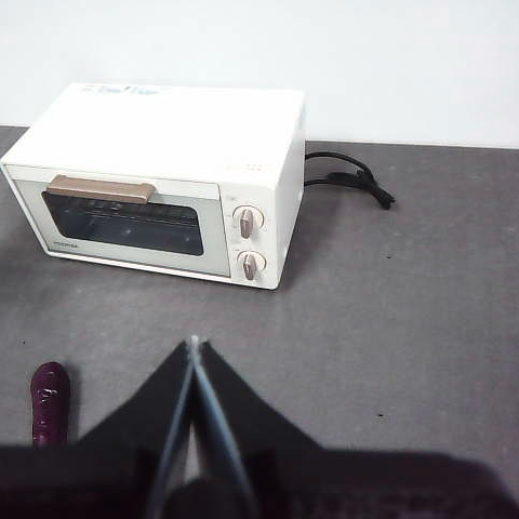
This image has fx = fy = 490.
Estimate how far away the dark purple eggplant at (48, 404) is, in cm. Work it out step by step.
True span ≈ 4.0 cm
Endpoints: (32, 404), (68, 404)
Span in pixels = 68 - 32 = 36 px
Distance from the camera = focal length · true span / span in pixels = 490 · 4.0 / 36 = 54.4 cm
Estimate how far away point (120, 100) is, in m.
0.70
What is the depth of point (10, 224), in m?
0.85
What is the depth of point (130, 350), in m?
0.65
